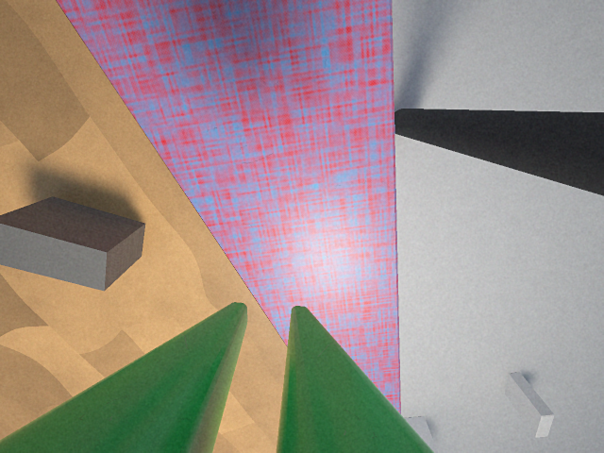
Next, the distance between point (226,376) and the block at (70,243).
Answer:
Around 14.7 cm
Next, the distance between point (80,47) and point (400,283).
Answer:
Around 130.9 cm
Next, the distance between point (462,10) and point (32,21).
Answer:
Around 111.7 cm
